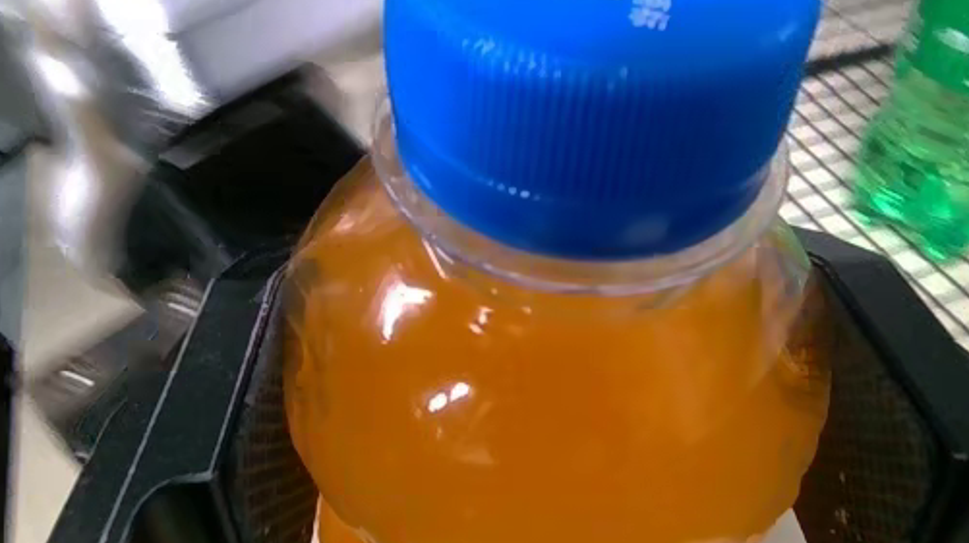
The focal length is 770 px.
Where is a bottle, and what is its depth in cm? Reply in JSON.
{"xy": [577, 482], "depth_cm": 6.4}
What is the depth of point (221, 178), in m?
0.12
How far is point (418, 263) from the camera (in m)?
0.07
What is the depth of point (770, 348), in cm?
6.7
